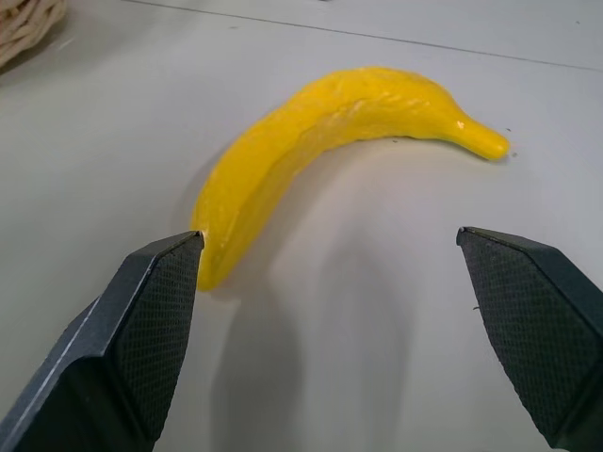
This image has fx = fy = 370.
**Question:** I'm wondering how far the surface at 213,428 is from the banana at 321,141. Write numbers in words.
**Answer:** Eleven centimetres

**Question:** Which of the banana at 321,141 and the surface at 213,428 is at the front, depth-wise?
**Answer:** The surface at 213,428

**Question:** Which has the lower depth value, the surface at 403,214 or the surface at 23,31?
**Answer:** The surface at 403,214

